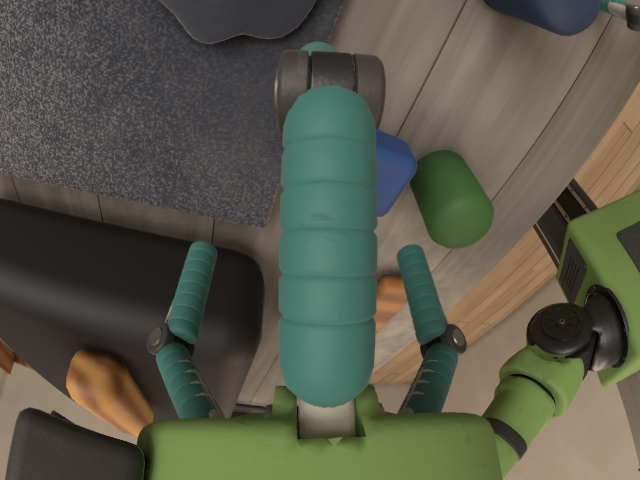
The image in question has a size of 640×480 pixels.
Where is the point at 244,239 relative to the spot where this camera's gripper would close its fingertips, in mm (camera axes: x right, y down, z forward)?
(-68, 15, 168)

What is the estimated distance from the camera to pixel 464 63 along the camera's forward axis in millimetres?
180

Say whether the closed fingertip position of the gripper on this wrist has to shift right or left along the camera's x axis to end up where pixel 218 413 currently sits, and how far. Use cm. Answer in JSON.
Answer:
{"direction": "left", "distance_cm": 2.7}

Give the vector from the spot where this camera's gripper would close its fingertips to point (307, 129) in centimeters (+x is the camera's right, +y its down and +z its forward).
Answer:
(0.2, 0.1, -9.0)

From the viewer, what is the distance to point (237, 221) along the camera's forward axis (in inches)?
10.54

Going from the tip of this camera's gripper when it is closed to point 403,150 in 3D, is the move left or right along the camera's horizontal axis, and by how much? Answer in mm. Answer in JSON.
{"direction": "right", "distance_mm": 54}

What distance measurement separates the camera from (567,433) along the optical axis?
1255 millimetres

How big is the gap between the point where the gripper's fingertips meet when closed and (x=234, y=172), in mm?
123

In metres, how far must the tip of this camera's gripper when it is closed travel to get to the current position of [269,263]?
0.205

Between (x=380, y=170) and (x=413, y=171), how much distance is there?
0.068ft

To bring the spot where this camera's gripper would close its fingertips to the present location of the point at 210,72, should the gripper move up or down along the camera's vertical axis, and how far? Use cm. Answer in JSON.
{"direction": "up", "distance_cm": 9.0}

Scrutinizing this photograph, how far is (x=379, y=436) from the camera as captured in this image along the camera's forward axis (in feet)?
0.115

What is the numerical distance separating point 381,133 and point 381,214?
0.171 feet

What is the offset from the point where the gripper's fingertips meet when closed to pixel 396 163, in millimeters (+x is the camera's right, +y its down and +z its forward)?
(48, -28, 45)

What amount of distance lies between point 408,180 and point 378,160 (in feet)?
0.083

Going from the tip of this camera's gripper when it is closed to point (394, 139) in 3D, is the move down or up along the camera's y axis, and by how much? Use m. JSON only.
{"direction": "up", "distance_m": 0.047}

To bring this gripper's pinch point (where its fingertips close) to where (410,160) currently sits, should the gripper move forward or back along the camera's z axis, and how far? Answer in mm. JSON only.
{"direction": "forward", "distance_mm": 47}

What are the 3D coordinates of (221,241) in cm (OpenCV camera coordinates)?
(-9.6, 0.1, 29.9)

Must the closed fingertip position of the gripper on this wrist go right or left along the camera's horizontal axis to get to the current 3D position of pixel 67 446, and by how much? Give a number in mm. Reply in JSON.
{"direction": "left", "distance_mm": 32}

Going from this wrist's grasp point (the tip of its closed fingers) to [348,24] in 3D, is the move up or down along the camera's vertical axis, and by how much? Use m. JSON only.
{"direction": "up", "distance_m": 0.117}
